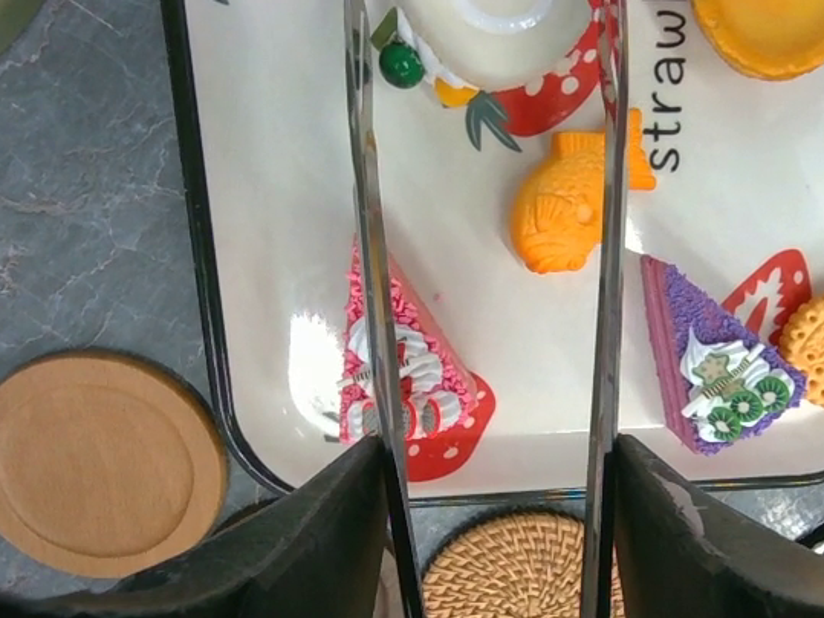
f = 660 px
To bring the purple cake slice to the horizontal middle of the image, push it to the left.
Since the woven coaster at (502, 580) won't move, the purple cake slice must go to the left in the image to meet it.
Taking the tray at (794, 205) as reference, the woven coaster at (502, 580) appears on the left side in the photo.
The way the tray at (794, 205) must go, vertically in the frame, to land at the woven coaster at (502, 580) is down.
